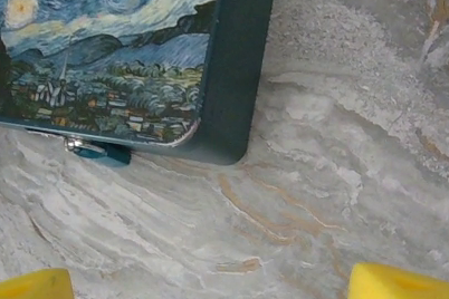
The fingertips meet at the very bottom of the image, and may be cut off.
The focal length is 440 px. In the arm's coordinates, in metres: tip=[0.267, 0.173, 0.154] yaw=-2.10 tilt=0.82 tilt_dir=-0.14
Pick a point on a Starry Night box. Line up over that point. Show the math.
Starry Night box: pixel (104, 26)
Spot straight below the gripper: (314, 265)
Offset right in the picture: about -0.076 m
Offset up in the picture: about 0.108 m
Picture right, in the arm's axes = (cos(yaw), sin(yaw)) = (cos(-2.10), sin(-2.10)) = (-0.505, -0.863)
Picture up, in the arm's axes = (-sin(yaw), cos(yaw)) = (0.863, -0.505)
Move = offset right * picture right + offset up * picture up = -0.076 * (-0.505, -0.863) + 0.108 * (0.863, -0.505) = (0.132, 0.011) m
Goal = tip + move = (0.267, 0.173) + (0.132, 0.011) = (0.399, 0.184) m
Length of the move = sqrt(0.132^2 + 0.011^2) = 0.132 m
Lined up to begin with (within 0.02 m)? 0.132 >= 0.02, so no
